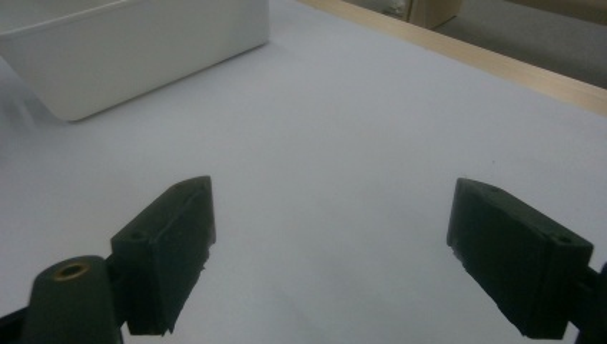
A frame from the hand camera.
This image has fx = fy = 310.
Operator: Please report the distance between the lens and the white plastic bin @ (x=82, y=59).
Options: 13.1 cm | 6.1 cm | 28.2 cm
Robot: 28.2 cm
